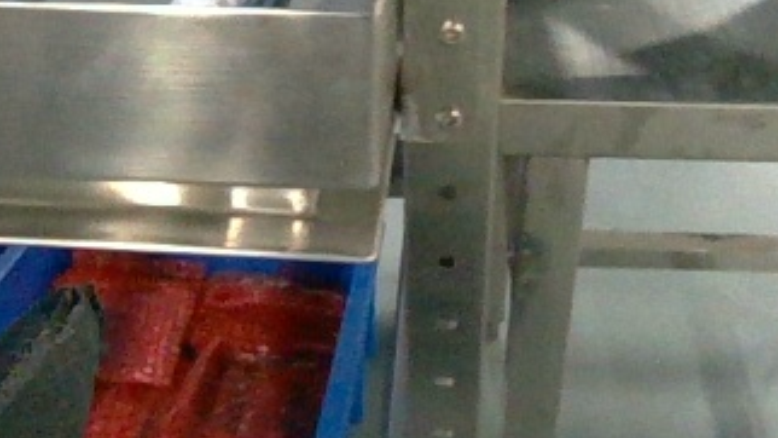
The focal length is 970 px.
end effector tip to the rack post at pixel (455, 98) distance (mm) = 396
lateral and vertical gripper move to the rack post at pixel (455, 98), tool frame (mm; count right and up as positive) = 16, -181
